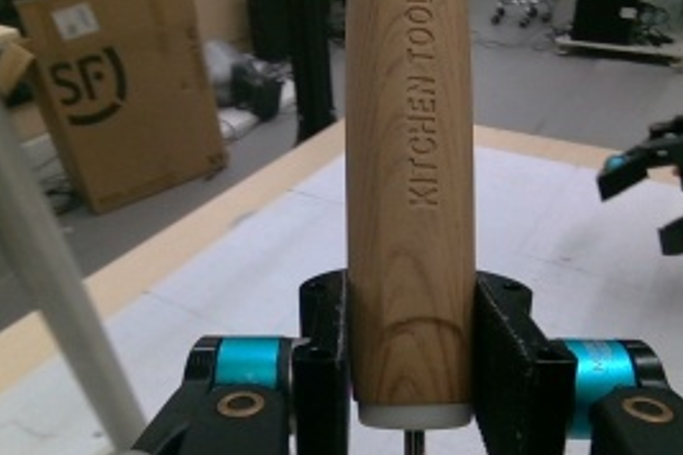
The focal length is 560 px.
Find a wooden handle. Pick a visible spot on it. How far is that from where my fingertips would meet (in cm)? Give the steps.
Where the fingertips would meet: pixel (403, 328), depth ~ 11.4 cm
Wooden handle: pixel (410, 67), depth ~ 8.5 cm
Ahead = object depth - fingertip depth = 8.5 - 11.4 = -2.9 cm
Right of the fingertips ~ -0.1 cm
Down from the fingertips ~ -4.2 cm
Straight-line distance = sqrt(ahead**2 + right**2 + down**2) = sqrt((-2.9)**2 + (-0.1)**2 + (-4.2)**2) = 5.1 cm
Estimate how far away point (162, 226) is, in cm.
177.1
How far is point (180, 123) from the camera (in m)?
1.892
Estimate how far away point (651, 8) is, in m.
2.751
